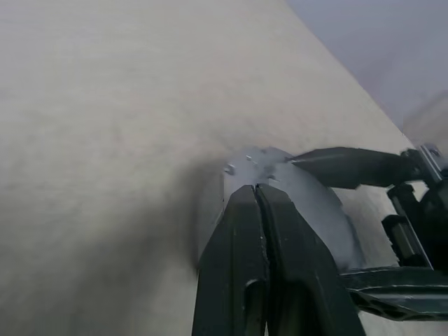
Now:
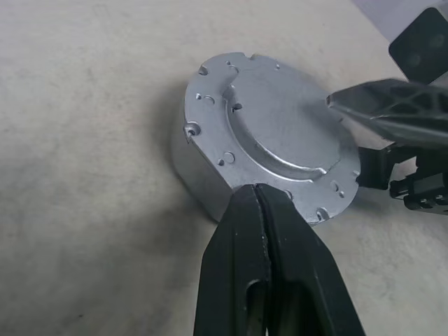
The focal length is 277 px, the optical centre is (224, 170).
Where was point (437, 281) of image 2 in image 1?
out of view
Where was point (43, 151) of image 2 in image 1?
[69, 204]
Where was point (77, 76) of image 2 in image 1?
[103, 134]
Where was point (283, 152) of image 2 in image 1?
hidden
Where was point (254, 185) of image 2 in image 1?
on the gripper
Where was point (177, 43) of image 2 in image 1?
[191, 106]
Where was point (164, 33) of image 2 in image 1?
[180, 96]
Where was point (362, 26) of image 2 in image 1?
[353, 93]
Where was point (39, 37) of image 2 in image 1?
[74, 97]
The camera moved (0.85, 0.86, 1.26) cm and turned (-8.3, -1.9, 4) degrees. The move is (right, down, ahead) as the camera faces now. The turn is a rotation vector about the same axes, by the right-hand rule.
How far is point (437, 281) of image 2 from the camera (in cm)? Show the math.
Same point in image 1: out of view, so can't triangulate
Depth by eye ~ 17.5 cm
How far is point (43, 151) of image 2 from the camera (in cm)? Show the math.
Same point in image 1: (69, 204)
Lens distortion: small
Corrected for the turn = (69, 204) rotated by (8.3, 1.9, -4) degrees = (84, 174)
Disparity in x = 84 - 43 = 41 px
Pixels from centre = 84 - 224 = -140 px
Depth = (focal length * move right - pixels from centre * move ahead) / disparity = (277 * 0.85 - (-140) * 1.26) / 41 = (235.45 - (-176.4)) / 41 = 411.85 / 41 = 10.0 cm
